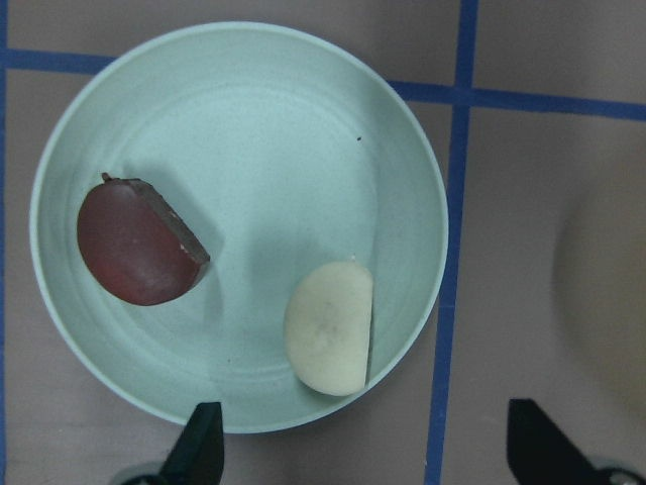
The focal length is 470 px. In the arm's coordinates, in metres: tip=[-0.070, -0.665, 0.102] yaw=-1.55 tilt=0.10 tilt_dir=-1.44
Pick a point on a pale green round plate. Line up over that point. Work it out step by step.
Pale green round plate: pixel (252, 91)
Spot straight below the gripper: (340, 356)
Gap right in the picture ≈ -0.039 m
Gap up in the picture ≈ 0.129 m
Picture right, in the arm's axes = (cos(yaw), sin(yaw)) = (cos(-1.55), sin(-1.55)) = (0.021, -1.000)
Picture up, in the arm's axes = (-sin(yaw), cos(yaw)) = (1.000, 0.021)
Move = gap right × picture right + gap up × picture up = -0.039 × (0.021, -1.000) + 0.129 × (1.000, 0.021) = (0.128, 0.042) m
Target = tip + move = (-0.070, -0.665) + (0.128, 0.042) = (0.058, -0.623) m
Length of the move = √(0.128² + 0.042²) = 0.135 m
Lined up already (within 0.02 m)? 0.135 ≥ 0.02, so no
